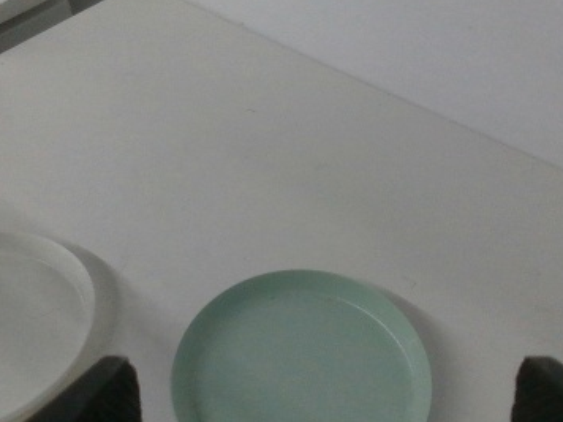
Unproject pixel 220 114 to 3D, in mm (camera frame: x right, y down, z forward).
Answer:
(-62, -98, 723)

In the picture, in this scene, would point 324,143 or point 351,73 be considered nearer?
point 324,143

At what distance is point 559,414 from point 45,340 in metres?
0.491

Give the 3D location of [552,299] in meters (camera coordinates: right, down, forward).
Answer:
(0.214, 0.070, 0.564)

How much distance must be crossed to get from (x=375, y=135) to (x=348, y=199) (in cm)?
9.5

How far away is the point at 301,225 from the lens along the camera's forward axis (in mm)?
616

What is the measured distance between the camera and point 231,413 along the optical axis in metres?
0.492

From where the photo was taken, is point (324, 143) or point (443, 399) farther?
point (324, 143)

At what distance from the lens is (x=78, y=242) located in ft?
1.989

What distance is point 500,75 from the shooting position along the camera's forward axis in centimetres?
67.3

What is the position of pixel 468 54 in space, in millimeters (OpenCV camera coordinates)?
(178, -149, 683)

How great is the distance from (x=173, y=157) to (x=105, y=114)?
0.101 meters

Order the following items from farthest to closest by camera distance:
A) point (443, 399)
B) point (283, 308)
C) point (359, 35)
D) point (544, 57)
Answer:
point (359, 35)
point (544, 57)
point (283, 308)
point (443, 399)

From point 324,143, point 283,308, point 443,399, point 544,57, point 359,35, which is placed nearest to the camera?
point 443,399

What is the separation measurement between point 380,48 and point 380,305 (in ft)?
1.037

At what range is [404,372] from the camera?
51.4cm

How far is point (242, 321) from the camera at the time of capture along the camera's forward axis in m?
0.546

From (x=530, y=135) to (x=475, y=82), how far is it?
7.3 cm

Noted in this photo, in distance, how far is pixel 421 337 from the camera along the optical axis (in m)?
0.540

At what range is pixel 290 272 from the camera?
560 millimetres

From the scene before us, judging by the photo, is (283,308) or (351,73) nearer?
(283,308)

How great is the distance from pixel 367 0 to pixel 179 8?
10.16 inches

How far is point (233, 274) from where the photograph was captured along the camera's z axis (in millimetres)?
579
